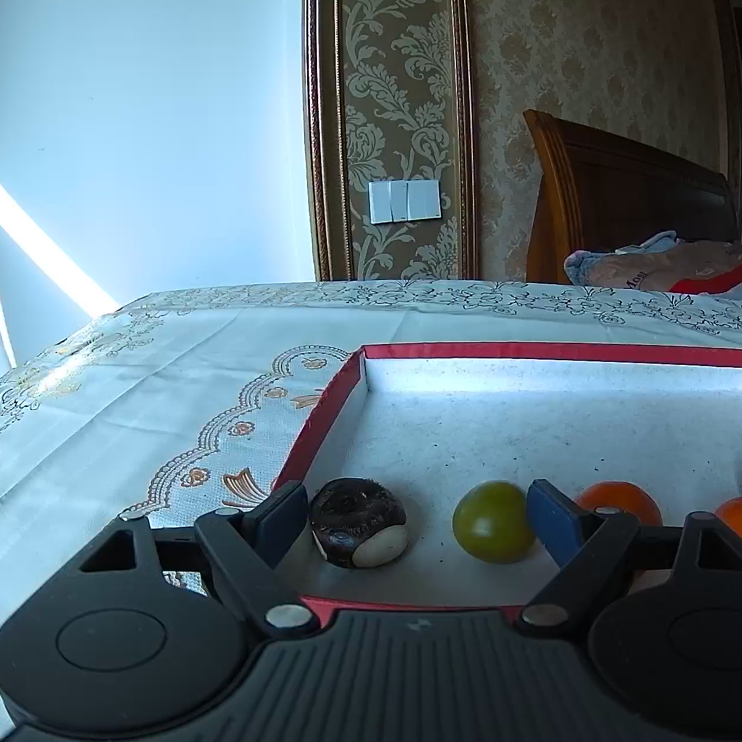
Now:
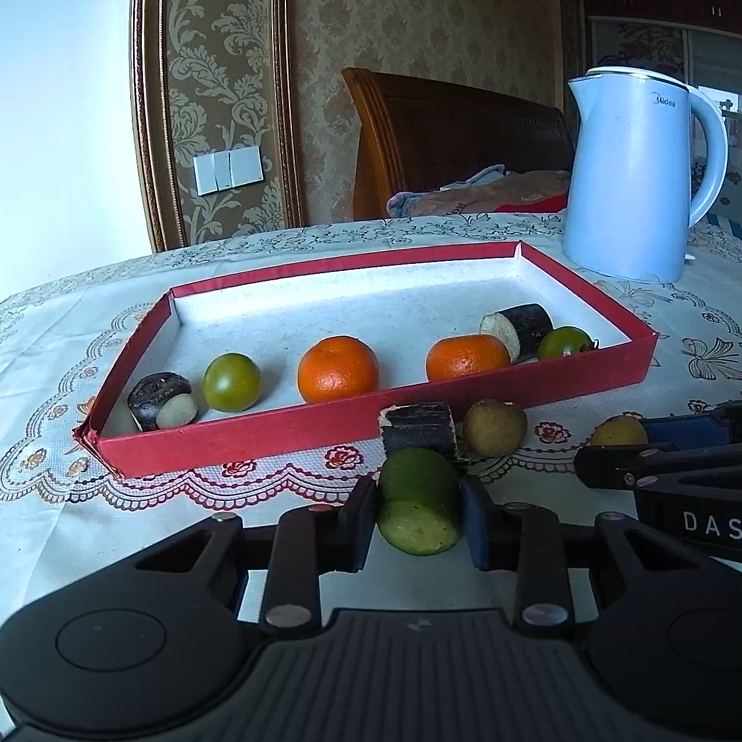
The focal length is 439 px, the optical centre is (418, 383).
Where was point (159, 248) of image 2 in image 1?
[323, 274]
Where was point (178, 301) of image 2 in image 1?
[370, 363]
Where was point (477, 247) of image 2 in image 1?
[716, 352]
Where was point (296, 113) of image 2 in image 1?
[477, 151]
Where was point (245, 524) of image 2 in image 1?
hidden
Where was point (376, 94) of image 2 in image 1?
[559, 142]
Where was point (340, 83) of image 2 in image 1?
[521, 125]
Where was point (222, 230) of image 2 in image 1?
[393, 264]
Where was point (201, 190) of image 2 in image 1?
[375, 218]
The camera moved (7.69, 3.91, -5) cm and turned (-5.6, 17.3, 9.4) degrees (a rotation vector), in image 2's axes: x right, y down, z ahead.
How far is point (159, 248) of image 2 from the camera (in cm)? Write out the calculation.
Same point in image 1: (323, 274)
Lens distortion: too large to triangulate
Depth: about 76.8 cm
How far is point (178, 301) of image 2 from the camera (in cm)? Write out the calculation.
Same point in image 1: (370, 363)
Lens distortion: too large to triangulate
Depth: about 32.0 cm
